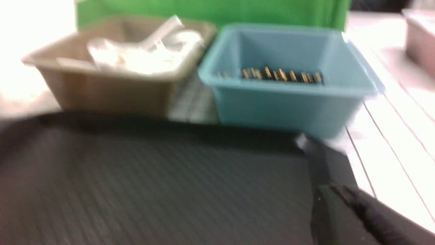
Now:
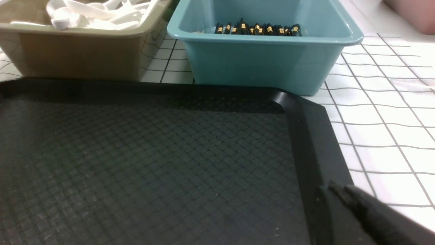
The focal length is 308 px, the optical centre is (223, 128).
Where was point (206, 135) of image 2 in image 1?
[227, 172]
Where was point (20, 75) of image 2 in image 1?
[59, 106]
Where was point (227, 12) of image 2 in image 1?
[252, 57]
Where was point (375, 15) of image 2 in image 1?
[397, 65]
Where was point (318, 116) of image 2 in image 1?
[339, 160]
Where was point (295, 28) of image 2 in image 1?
[318, 76]
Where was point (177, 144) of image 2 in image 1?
[199, 179]
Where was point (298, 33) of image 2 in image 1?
[320, 81]
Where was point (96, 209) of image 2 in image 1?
[118, 237]
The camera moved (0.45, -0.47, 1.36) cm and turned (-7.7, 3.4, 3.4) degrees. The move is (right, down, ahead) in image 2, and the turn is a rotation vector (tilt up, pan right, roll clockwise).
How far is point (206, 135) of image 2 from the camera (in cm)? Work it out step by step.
Match in image 1: (227, 172)
Lens distortion: small
Corrected for the turn = (227, 172) rotated by (7.7, -3.4, -3.4) degrees = (210, 131)
Shift in x = 210 − 206 = 4 px, too small to triangulate
Depth by eye ≈ 35.4 cm
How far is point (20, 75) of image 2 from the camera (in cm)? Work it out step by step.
Match in image 1: (59, 106)
Lens distortion: small
Corrected for the turn = (59, 106) rotated by (7.7, -3.4, -3.4) degrees = (29, 73)
Shift in x = 29 − 20 = 9 px, too small to triangulate
Depth by eye ≈ 45.1 cm
